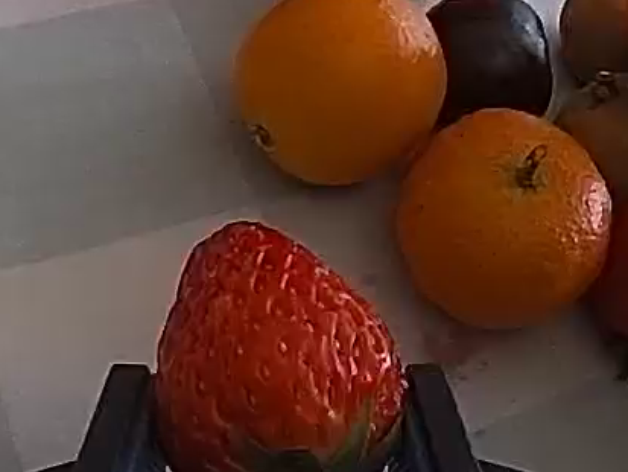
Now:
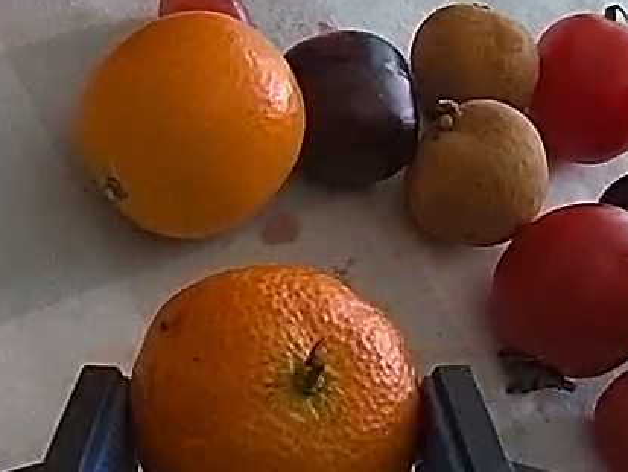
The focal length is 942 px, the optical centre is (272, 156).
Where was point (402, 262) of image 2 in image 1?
hidden
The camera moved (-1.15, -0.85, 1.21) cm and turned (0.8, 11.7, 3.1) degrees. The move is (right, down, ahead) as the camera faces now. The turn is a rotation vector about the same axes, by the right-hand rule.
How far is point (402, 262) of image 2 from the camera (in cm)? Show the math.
Same point in image 1: hidden, so can't triangulate
Estimated depth ≈ 17.6 cm
